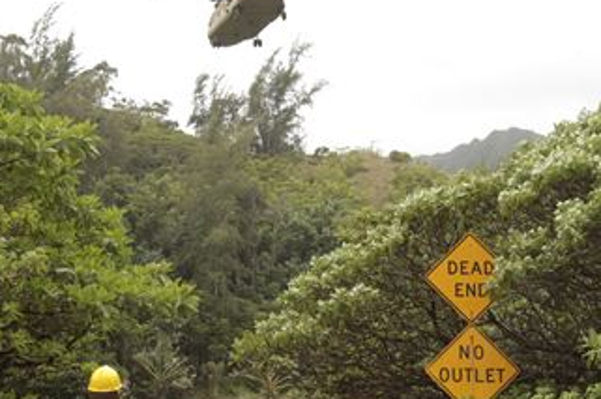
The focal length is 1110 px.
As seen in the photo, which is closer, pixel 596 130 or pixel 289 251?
pixel 596 130

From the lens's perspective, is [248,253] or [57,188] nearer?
[57,188]

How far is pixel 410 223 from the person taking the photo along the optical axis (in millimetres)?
14212

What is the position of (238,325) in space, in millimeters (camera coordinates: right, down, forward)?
(-3376, 6843, 60574)

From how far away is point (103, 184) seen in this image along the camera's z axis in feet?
206

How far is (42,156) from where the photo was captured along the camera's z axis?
1166 centimetres

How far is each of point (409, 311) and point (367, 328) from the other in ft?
1.93

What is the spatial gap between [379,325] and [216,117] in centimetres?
6511

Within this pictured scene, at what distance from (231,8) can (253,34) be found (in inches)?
40.6

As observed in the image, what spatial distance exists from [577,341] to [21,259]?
20.6 feet

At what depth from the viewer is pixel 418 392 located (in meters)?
15.2

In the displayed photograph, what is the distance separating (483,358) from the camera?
10.9 metres

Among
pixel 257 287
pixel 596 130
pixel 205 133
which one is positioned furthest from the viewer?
pixel 205 133

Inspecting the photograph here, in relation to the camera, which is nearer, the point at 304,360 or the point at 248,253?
the point at 304,360

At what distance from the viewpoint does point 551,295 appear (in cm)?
1208

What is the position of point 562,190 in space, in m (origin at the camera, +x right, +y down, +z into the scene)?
(2.76, -0.10, 11.88)

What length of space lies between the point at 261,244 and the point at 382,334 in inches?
2053

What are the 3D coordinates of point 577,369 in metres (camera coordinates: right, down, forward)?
(3.23, 1.99, 13.13)

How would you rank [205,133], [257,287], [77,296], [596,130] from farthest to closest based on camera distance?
[205,133] → [257,287] → [596,130] → [77,296]

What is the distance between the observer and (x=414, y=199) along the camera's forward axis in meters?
14.3

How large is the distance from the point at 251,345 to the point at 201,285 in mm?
45883

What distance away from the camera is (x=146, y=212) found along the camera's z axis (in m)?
63.8

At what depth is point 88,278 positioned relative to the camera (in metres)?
11.5
